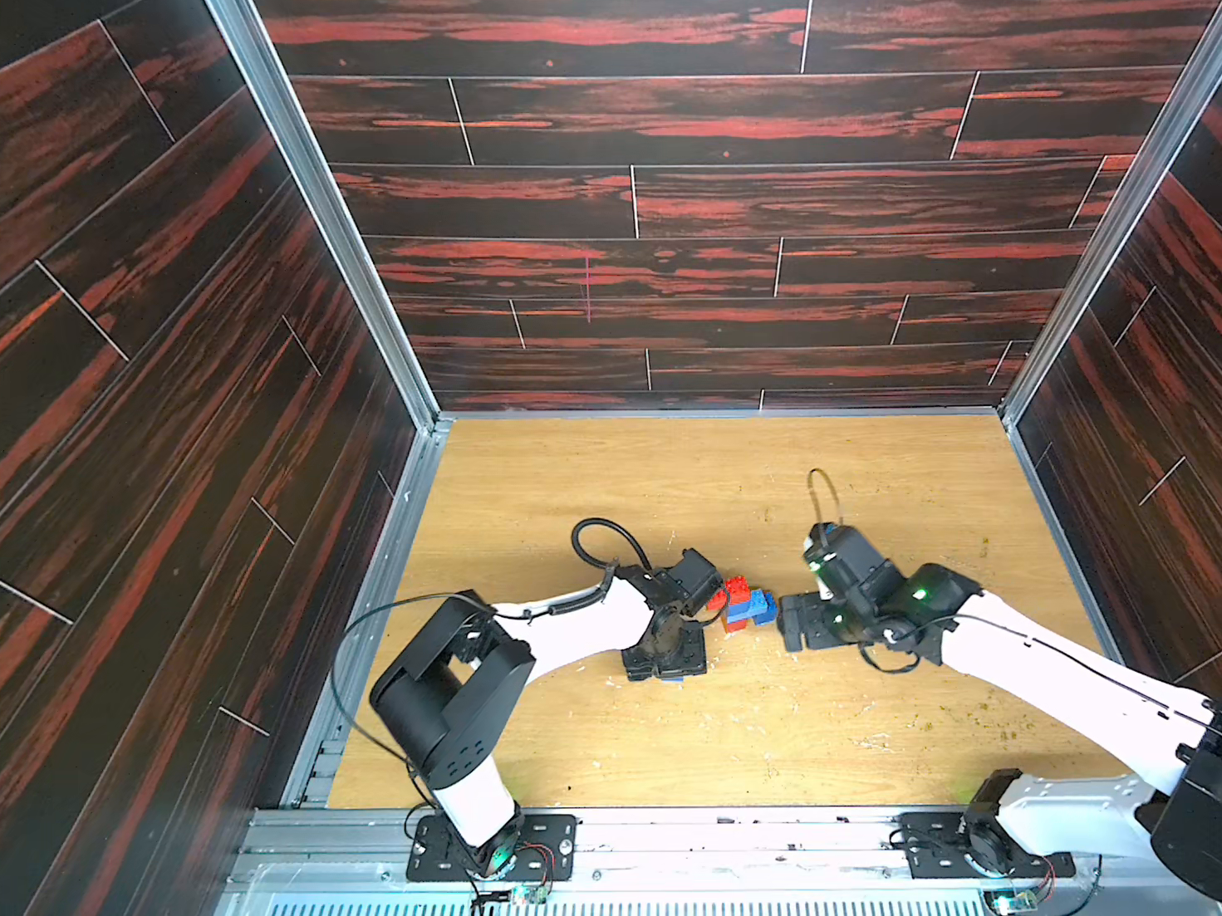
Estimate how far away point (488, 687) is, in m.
0.457
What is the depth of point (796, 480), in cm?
113.8
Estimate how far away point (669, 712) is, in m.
0.862
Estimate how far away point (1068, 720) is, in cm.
48.4
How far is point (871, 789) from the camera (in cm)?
80.2
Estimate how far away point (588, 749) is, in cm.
83.4
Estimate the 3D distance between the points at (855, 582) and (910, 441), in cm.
64.1
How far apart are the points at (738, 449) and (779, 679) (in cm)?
44.9
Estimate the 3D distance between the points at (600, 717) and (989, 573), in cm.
66.1
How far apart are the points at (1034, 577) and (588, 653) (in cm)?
78.2
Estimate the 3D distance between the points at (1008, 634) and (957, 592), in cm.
5.7
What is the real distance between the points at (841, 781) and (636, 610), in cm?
41.6
